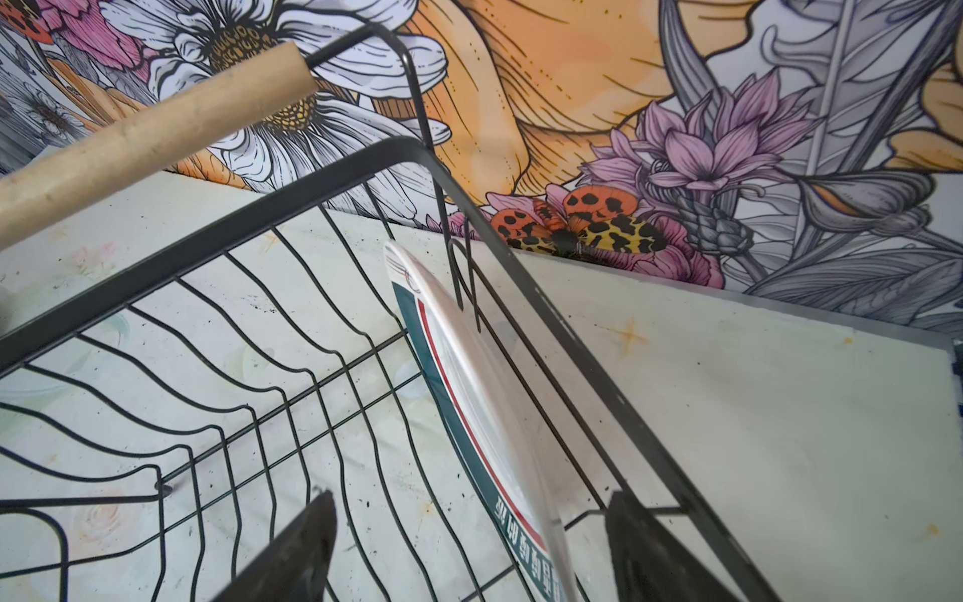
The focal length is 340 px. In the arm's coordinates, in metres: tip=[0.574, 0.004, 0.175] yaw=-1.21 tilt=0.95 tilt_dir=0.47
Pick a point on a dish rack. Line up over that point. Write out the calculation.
Dish rack: pixel (168, 454)
Spot straight below the gripper: (501, 507)
Gap right in the picture: about -0.287 m
Gap up in the picture: about 0.040 m
Picture right, in the arm's axes = (cos(yaw), sin(yaw)) = (cos(-1.21), sin(-1.21)) = (0.353, -0.936)
Picture up, in the arm's axes = (-sin(yaw), cos(yaw)) = (0.936, 0.353)
Move = gap right * picture right + gap up * picture up = -0.287 * (0.353, -0.936) + 0.040 * (0.936, 0.353) = (-0.064, 0.283) m
New position = tip + move = (0.574, 0.004) + (-0.064, 0.283) = (0.510, 0.287) m
Length of the move = sqrt((-0.064)^2 + 0.283^2) = 0.290 m
Already lined up (within 0.02 m)? 0.290 >= 0.02, so no
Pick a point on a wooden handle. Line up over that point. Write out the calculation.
Wooden handle: pixel (145, 143)
Spot straight below the gripper: (501, 507)
Gap right in the picture: about -0.123 m
Gap up in the picture: about 0.122 m
Picture right, in the arm's axes = (cos(yaw), sin(yaw)) = (cos(-1.21), sin(-1.21)) = (0.353, -0.936)
Picture up, in the arm's axes = (-sin(yaw), cos(yaw)) = (0.936, 0.353)
Move = gap right * picture right + gap up * picture up = -0.123 * (0.353, -0.936) + 0.122 * (0.936, 0.353) = (0.071, 0.158) m
New position = tip + move = (0.574, 0.004) + (0.071, 0.158) = (0.645, 0.162) m
Length of the move = sqrt(0.071^2 + 0.158^2) = 0.173 m
Already lined up (within 0.02 m)? 0.173 >= 0.02, so no
